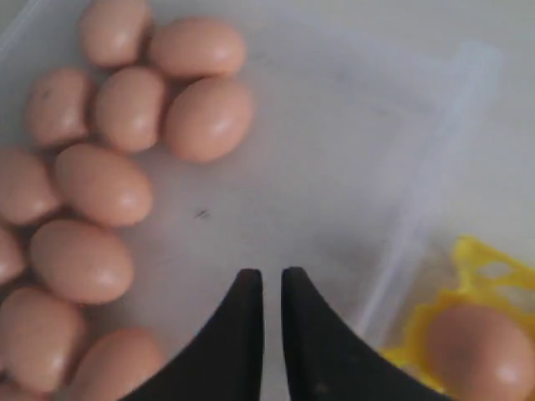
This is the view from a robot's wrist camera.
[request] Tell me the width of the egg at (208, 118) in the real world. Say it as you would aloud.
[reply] five centimetres
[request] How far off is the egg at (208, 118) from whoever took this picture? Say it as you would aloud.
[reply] twenty-two centimetres
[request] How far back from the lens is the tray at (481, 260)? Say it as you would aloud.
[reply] twenty-two centimetres
